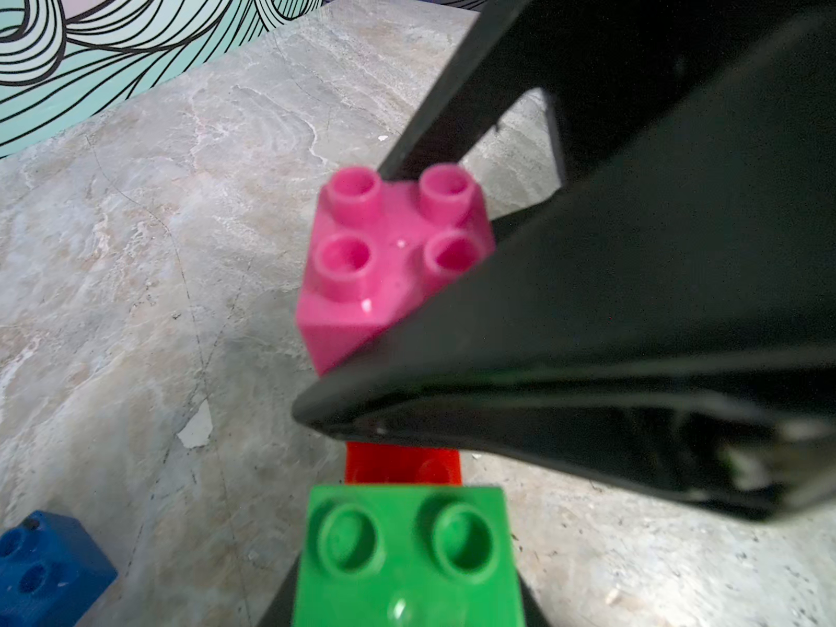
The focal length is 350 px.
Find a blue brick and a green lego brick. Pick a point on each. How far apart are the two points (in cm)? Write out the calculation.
Blue brick: at (45, 573), depth ≈ 11.6 cm
Green lego brick: at (362, 571), depth ≈ 5.0 cm
Gap across the image ≈ 12.1 cm
Depth gap = 11.6 − 5.0 = 6.6 cm
Straight-line distance = √(gap across the image² + depth gap²) = √(12.1² + 6.6²) = 13.8 cm
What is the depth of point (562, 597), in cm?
12.5
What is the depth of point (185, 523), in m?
0.14
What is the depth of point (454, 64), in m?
0.06
